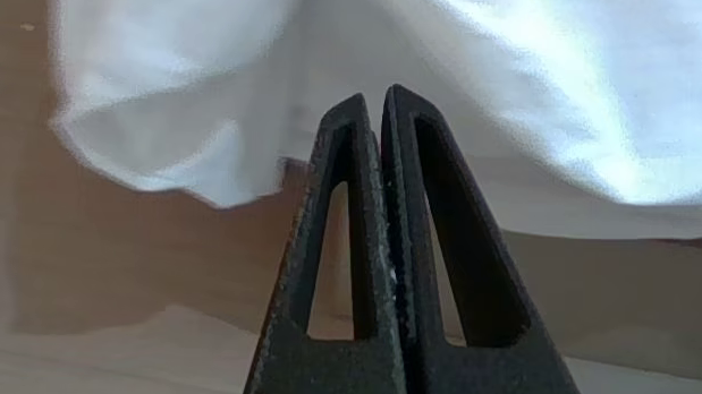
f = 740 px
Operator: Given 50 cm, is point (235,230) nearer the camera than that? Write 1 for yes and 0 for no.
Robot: 0
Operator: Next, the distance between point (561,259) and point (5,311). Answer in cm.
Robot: 66.8 cm
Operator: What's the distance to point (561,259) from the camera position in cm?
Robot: 81.5 cm
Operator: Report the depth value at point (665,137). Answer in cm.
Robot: 47.3 cm
